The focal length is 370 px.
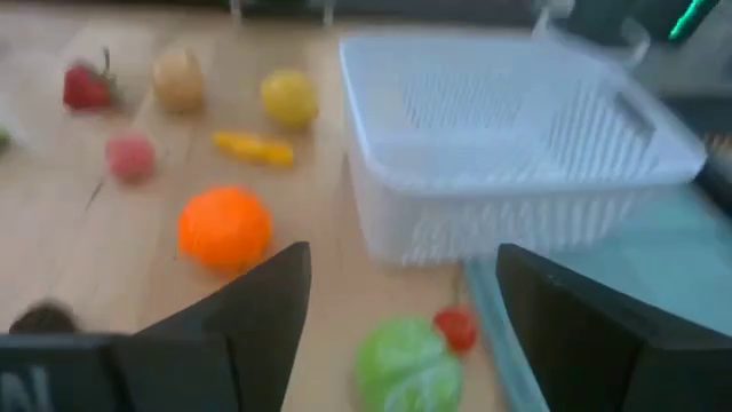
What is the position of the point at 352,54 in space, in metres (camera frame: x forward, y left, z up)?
(0.262, 0.009, 0.104)

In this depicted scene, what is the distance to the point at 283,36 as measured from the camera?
421 mm

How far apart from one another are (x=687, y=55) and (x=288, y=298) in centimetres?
335.4

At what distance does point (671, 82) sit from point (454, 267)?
106.10 inches

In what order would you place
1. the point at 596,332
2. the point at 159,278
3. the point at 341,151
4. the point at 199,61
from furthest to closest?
1. the point at 199,61
2. the point at 341,151
3. the point at 159,278
4. the point at 596,332

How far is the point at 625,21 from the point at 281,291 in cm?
40.0

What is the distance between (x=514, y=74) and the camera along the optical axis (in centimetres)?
30.6

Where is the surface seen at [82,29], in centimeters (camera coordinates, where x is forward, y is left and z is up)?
(38.5, 29.5, 18.1)

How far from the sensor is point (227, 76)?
35.9 cm

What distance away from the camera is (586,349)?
2.70 inches

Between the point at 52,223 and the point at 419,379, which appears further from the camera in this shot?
the point at 52,223

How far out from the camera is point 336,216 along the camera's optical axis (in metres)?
0.263

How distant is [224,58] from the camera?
0.378 metres

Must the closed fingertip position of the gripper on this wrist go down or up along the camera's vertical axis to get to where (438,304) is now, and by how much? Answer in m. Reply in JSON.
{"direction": "down", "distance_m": 0.044}

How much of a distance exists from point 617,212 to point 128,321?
29.0cm

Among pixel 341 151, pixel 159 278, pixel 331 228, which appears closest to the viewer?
pixel 159 278

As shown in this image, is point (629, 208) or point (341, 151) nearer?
point (629, 208)

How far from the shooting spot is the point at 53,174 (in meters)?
0.258

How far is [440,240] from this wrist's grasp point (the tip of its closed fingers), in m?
0.116

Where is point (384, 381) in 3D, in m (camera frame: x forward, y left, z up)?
(0.164, -0.009, -0.079)

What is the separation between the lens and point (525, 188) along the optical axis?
0.184m

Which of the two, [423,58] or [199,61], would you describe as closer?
[423,58]

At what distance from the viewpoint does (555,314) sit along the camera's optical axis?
77 mm

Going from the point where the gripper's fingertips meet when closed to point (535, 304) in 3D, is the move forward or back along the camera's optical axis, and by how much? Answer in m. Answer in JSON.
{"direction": "back", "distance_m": 0.025}

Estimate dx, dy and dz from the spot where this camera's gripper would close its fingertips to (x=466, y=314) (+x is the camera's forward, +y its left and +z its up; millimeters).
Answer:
(99, -46, -44)

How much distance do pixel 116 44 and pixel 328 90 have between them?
0.737ft

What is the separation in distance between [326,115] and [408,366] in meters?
0.236
